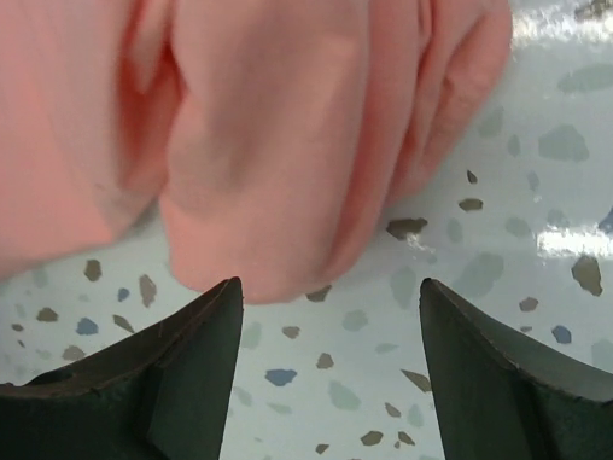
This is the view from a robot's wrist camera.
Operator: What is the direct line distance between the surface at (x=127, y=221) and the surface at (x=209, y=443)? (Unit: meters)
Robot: approx 0.173 meters
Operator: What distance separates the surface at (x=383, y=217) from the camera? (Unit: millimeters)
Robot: 226 millimeters or so.
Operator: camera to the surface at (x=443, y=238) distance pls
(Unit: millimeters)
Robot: 218 millimeters or so.
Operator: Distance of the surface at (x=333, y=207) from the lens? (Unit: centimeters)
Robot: 17.0 centimeters or so.
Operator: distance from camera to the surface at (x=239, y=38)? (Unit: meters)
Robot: It's roughly 0.134 meters from the lens.
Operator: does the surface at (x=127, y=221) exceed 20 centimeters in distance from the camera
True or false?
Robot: True.
